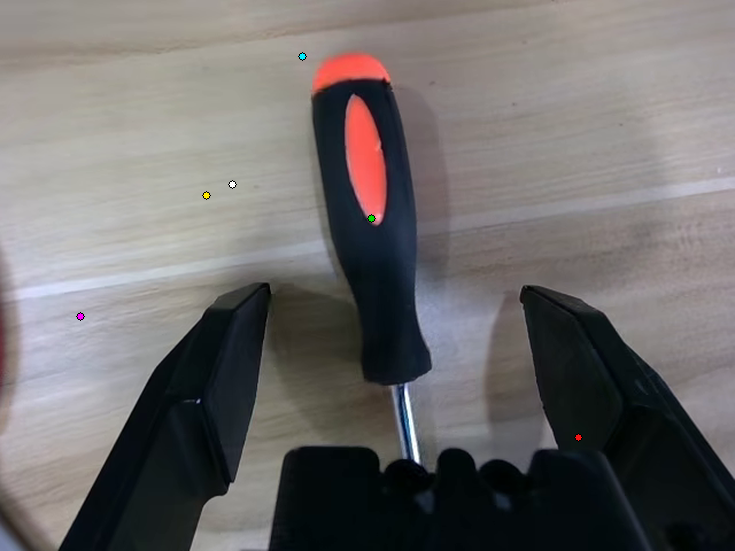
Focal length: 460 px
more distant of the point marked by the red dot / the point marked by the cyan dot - the point marked by the cyan dot
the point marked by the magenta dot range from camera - 12.6 centimetres
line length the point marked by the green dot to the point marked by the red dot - 7.0 centimetres
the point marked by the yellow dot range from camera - 13.1 centimetres
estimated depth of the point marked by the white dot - 13.2 centimetres
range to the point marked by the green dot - 12.0 centimetres
